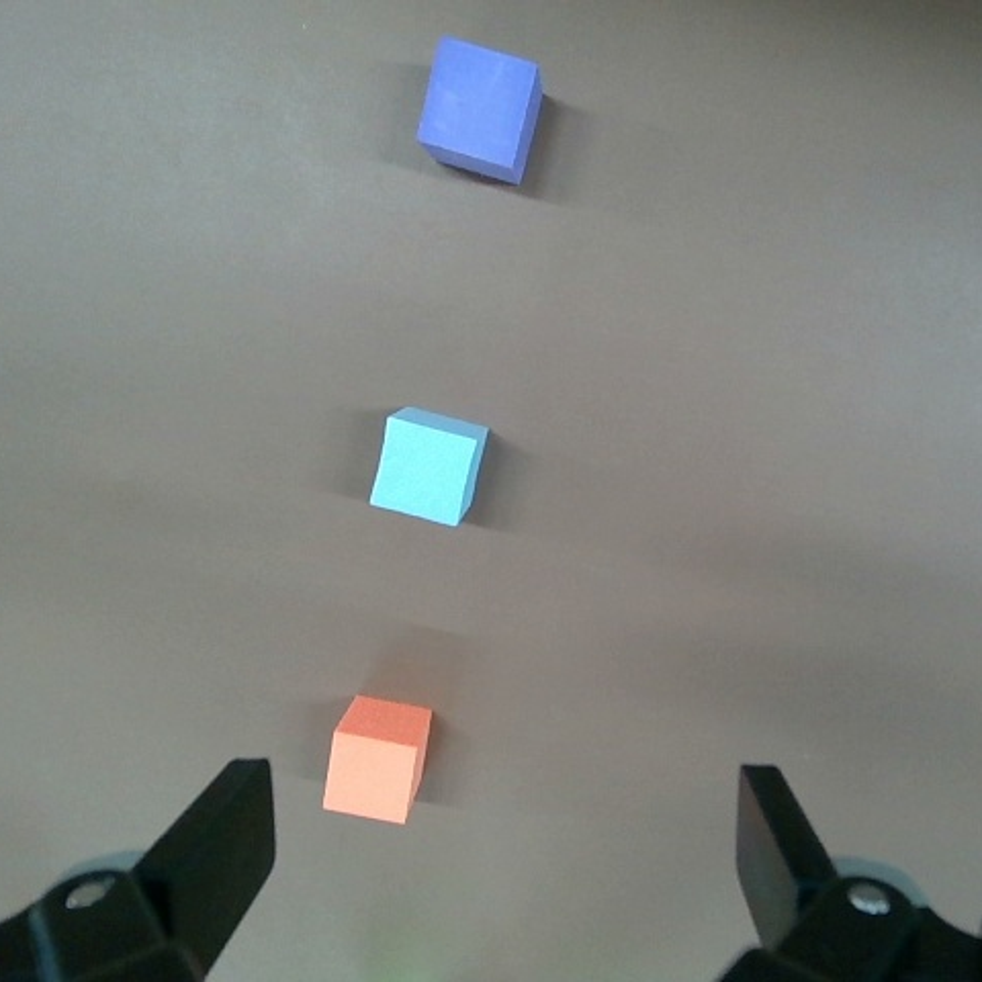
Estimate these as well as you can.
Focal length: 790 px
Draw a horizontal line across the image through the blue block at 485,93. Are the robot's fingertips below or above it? Below.
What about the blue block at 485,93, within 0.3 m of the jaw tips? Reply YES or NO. NO.
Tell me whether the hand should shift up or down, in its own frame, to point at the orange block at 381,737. Down.
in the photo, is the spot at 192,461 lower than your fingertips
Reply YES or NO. NO.
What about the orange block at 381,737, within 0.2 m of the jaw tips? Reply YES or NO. NO.
